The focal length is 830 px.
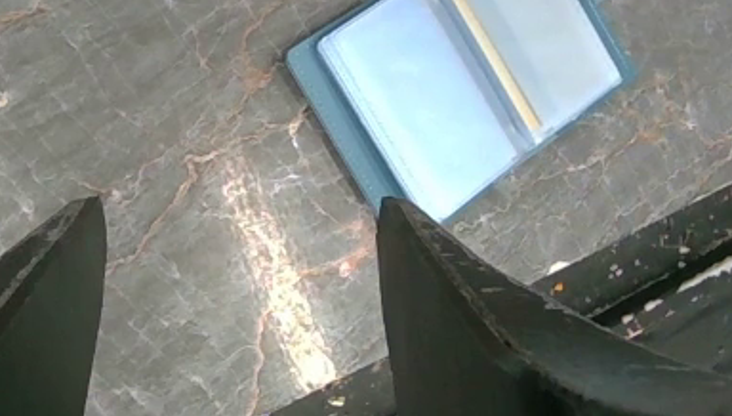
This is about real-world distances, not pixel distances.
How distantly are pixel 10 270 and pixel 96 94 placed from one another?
0.779 ft

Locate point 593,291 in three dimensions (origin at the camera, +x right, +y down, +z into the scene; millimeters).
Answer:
(108, 39, 427)

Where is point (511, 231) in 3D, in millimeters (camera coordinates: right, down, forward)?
(66, 10, 404)

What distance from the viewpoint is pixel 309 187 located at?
1.191ft

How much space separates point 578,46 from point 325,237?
15.6cm

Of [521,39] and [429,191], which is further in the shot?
[521,39]

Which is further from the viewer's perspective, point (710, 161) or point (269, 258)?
point (710, 161)

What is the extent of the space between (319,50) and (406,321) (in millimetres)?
244

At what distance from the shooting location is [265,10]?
1.165 feet

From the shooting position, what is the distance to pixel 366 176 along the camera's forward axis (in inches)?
14.35

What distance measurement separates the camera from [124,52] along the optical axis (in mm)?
330

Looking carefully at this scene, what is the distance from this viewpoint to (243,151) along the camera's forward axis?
0.350 meters

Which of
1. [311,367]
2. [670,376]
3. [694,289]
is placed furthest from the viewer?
[694,289]

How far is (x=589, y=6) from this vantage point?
1.369ft

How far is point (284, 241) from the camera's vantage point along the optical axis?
14.11 inches

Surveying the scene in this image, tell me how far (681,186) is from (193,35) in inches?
10.28

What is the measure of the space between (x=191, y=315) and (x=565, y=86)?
0.205m

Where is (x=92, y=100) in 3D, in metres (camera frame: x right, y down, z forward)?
(-0.112, -0.044, 0.325)

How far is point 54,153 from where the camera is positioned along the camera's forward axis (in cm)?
31.8

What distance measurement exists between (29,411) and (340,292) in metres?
0.277

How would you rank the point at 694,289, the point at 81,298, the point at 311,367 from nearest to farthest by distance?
the point at 81,298
the point at 311,367
the point at 694,289

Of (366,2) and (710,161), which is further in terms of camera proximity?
(710,161)

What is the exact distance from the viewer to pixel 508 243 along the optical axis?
403 millimetres
